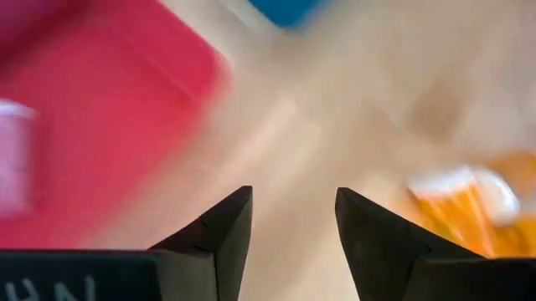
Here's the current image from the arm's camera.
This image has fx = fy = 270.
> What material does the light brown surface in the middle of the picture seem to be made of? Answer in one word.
wood
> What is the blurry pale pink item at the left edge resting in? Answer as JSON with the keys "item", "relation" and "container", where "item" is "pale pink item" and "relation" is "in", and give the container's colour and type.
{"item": "pale pink item", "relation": "in", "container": "red tray"}
> What's the approach-axis offset to the point seen at 10,155 from the fingertips? Give it in m. Round it. Use a full sentence.
The forward offset of the point seen at 10,155 from the gripper's fingertips along the gripper's axis is 0.04 m.
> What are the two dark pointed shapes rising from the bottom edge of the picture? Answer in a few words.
black gripper fingers
> What's the left-right and up-down distance between where the gripper is pointing and the point seen at 10,155? Give it in m. Round it. Use a full sentence.
Getting the TCP in line with the point seen at 10,155 takes 0.16 m to the left and 0.00 m up.
